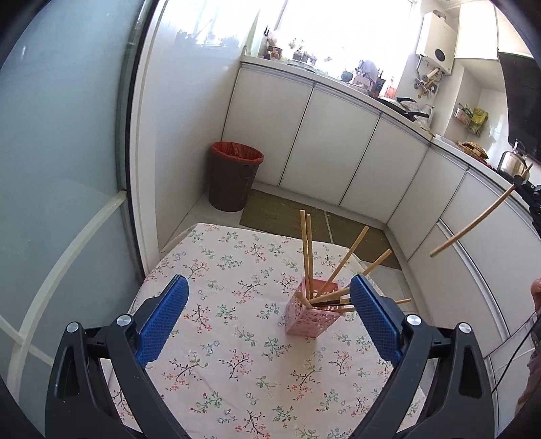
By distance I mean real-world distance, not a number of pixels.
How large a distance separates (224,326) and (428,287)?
0.991 m

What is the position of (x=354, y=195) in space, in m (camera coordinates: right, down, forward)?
(0.522, -0.163, 1.233)

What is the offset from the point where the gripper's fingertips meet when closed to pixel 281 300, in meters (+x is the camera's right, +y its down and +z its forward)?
(0.022, 0.132, 0.289)

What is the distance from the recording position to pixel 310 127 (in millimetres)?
1027

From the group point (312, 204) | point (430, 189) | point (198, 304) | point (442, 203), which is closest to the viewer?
point (198, 304)

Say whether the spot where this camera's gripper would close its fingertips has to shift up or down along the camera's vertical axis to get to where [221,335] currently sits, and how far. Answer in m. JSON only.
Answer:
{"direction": "down", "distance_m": 0.165}

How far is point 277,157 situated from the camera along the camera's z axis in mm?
1148

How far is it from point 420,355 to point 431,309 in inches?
41.33

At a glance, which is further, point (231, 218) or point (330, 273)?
point (231, 218)

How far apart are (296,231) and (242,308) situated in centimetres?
74.7

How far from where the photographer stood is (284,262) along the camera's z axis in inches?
19.77

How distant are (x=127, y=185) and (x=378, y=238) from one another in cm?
140.9

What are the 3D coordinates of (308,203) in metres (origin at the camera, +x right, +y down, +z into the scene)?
(0.238, -0.110, 1.319)

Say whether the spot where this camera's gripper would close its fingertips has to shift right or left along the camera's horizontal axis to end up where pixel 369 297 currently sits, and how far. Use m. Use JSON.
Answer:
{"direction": "right", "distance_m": 0.048}

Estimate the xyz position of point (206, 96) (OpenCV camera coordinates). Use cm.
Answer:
(-24.7, -47.9, 66.9)

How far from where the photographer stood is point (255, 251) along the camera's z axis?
507 mm

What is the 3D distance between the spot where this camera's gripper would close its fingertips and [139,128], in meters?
0.262

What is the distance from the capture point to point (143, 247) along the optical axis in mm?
350

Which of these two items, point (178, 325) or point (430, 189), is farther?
point (430, 189)

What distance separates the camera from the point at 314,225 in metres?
1.187

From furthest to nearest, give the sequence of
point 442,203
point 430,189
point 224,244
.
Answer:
point 430,189, point 442,203, point 224,244

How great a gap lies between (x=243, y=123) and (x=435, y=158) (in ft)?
3.731

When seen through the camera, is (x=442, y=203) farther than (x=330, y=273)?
Yes

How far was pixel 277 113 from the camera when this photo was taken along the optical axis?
39.36 inches

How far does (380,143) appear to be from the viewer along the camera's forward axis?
3.342ft

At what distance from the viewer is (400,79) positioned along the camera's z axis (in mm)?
1163

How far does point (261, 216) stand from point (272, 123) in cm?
50.7
